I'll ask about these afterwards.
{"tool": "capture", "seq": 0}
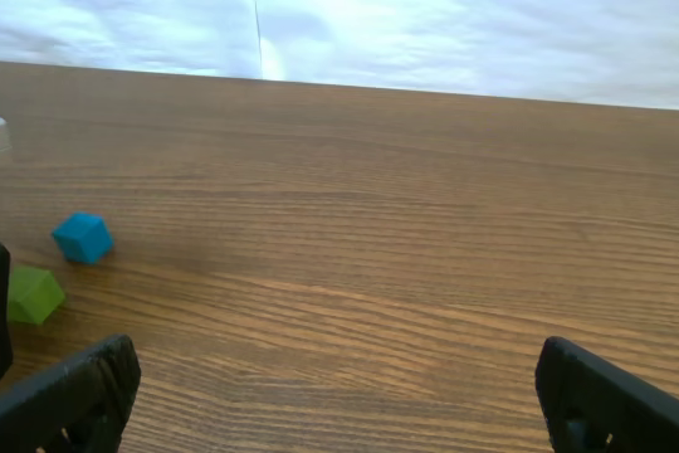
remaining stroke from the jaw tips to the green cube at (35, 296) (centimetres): 13.7
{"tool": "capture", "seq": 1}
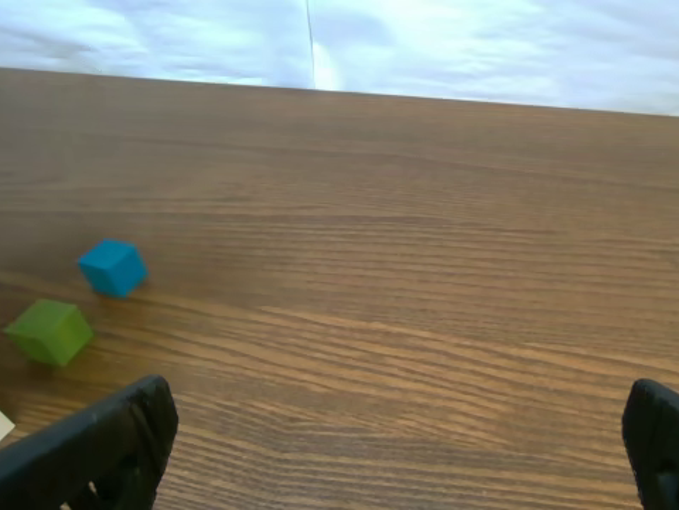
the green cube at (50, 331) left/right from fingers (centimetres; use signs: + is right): -19.8
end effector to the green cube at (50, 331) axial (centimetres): 13.3
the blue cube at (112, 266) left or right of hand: left
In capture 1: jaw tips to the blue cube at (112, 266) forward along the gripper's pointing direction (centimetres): 18.8
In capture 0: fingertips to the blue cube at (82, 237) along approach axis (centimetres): 18.8
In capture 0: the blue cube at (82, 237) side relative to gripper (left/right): left
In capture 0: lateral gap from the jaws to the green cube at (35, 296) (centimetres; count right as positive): -19.6
